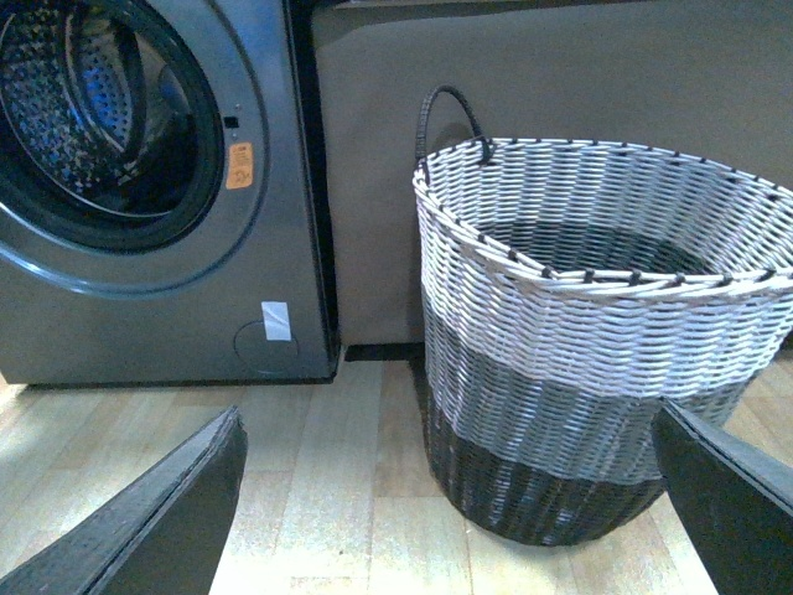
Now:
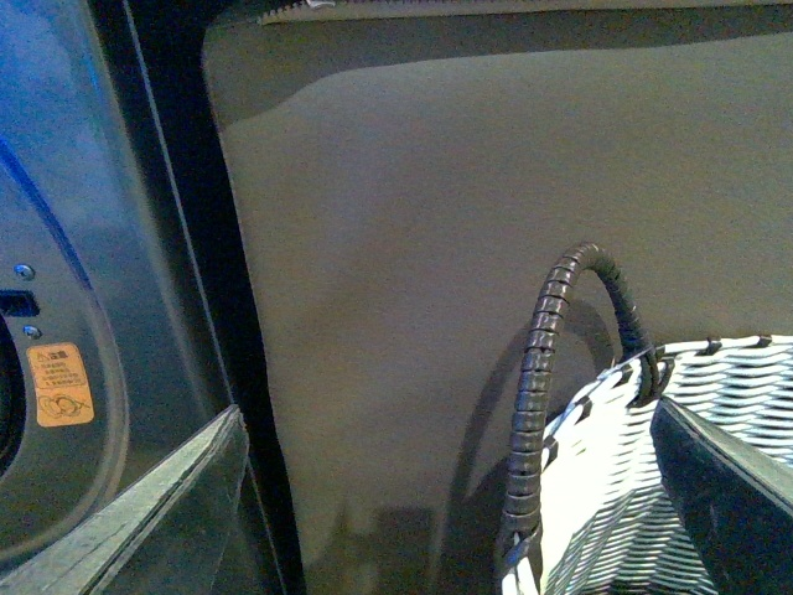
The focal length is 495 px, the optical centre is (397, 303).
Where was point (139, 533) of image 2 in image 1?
on the gripper
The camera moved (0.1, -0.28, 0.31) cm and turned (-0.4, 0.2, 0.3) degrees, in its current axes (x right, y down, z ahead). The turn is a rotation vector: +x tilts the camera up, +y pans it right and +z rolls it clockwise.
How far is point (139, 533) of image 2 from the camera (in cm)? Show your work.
Same point in image 1: it moves with the camera, so can't triangulate
Depth by eye: about 6.9 cm
